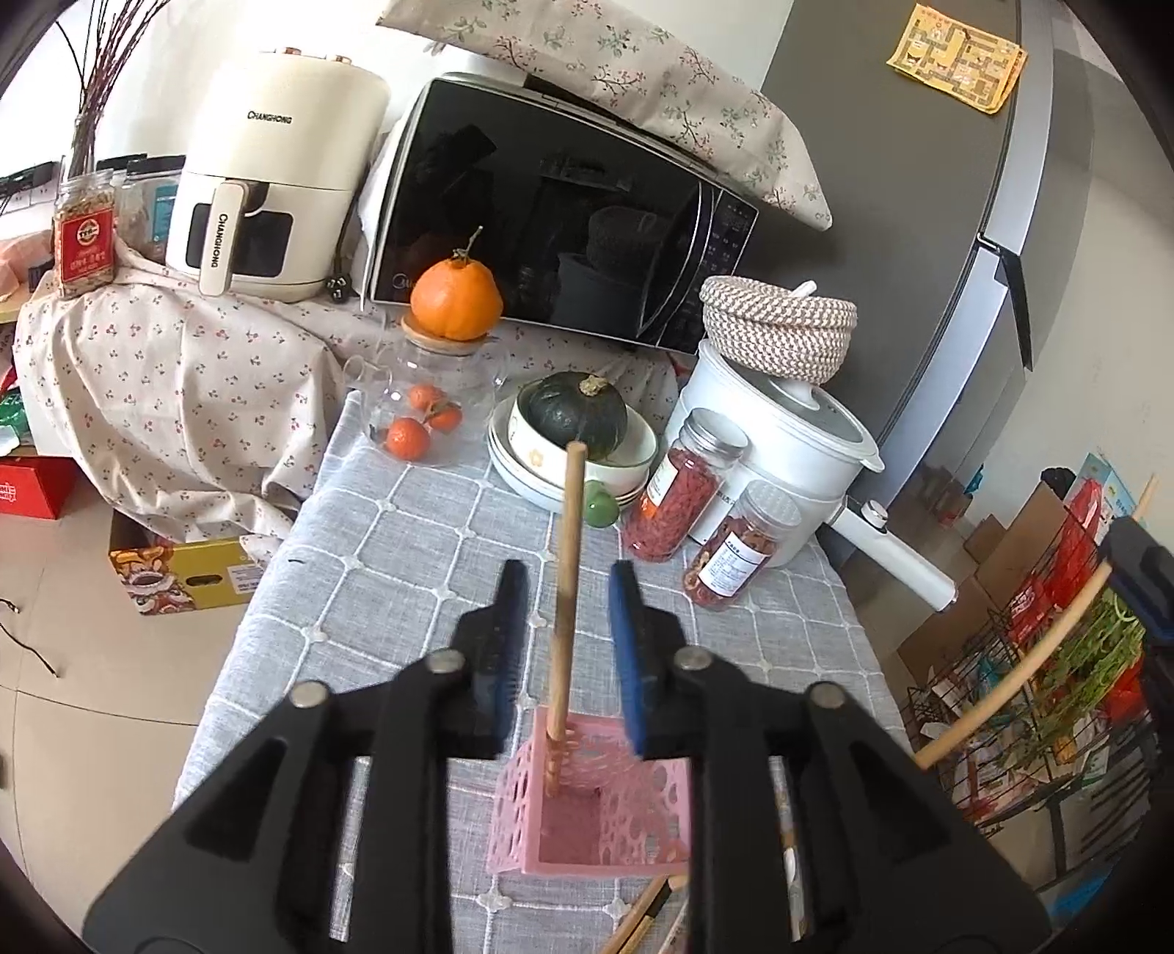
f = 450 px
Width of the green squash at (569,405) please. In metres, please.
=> Approximately 0.108 metres.
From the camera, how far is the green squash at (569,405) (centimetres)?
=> Approximately 41.6 centimetres.
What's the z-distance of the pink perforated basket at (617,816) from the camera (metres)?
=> Approximately 0.192 metres.
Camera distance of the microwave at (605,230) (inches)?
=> Approximately 18.4 inches.
